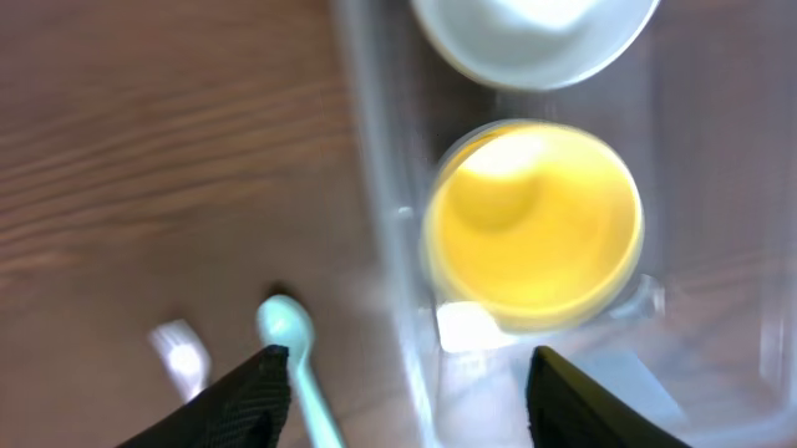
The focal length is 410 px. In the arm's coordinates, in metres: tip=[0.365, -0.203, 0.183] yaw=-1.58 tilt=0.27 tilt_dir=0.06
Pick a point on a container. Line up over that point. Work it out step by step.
Container: pixel (690, 103)
Spot straight below the gripper: (406, 222)
Gap right in the image ≈ 0.180 m
Gap up in the image ≈ 0.081 m
Image right, in the arm's axes = (cos(yaw), sin(yaw)) = (cos(-1.58), sin(-1.58)) = (-0.009, -1.000)
Image up, in the arm's axes = (-sin(yaw), cos(yaw)) = (1.000, -0.009)
Move = gap right · image right + gap up · image up = 0.180 · (-0.009, -1.000) + 0.081 · (1.000, -0.009) = (0.079, -0.181) m
New position = tip + move = (0.365, -0.203) + (0.079, -0.181) = (0.444, -0.384) m
Distance to move = √(0.079² + (-0.181)²) = 0.197 m
Already lined up (within 0.02 m)? 0.197 ≥ 0.02, so no
